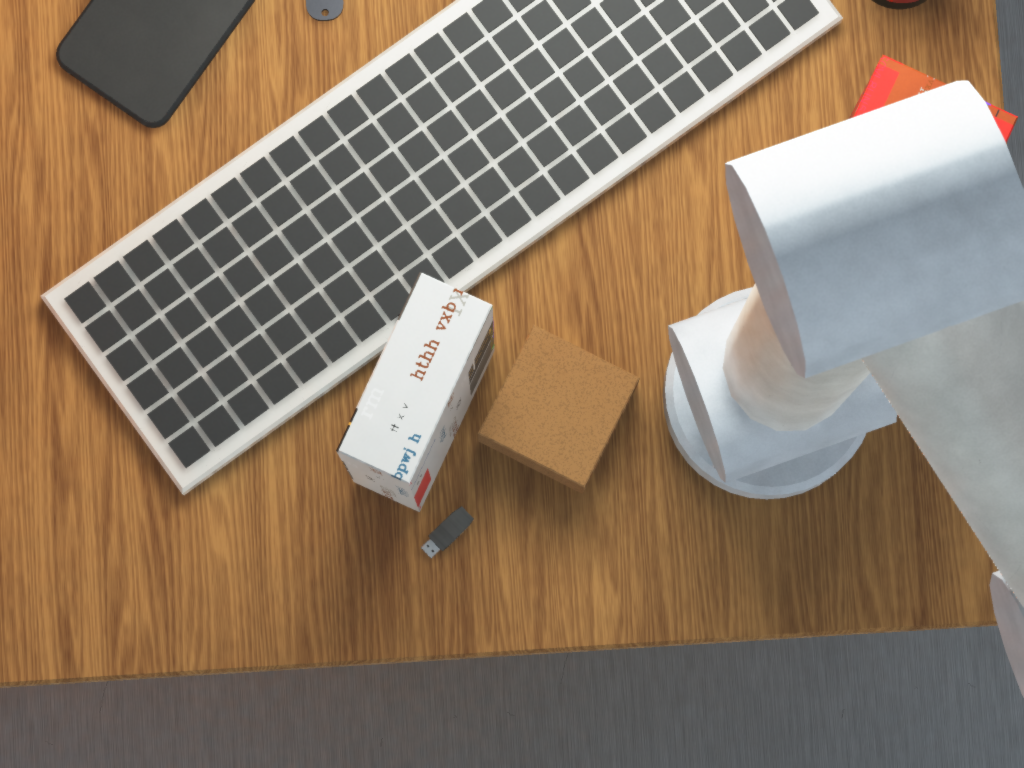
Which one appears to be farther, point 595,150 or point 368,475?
point 595,150

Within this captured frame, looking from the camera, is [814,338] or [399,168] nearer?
[814,338]

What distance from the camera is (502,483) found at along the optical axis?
1719mm

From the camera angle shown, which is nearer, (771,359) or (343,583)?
(771,359)

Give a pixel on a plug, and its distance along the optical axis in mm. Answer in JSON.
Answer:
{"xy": [447, 532], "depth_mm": 1711}

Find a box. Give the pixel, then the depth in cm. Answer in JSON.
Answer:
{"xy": [558, 409], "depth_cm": 168.0}

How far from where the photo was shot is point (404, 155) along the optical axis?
172.2 cm

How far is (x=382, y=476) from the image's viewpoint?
5.159 ft

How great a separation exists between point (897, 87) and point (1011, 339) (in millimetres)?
343

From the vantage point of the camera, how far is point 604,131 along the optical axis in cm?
172.7

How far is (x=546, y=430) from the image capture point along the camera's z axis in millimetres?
1679

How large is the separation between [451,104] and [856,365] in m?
0.456

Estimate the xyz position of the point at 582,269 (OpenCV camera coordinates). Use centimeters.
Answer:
(3.8, -6.1, 173.2)

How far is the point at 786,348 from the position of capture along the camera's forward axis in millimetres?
1197

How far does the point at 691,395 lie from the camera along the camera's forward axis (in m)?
1.631

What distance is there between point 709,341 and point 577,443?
121 millimetres

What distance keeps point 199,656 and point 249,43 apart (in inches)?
12.99

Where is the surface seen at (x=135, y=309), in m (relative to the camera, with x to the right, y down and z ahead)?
(-0.199, -0.039, 1.713)

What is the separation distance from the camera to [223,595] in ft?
5.618
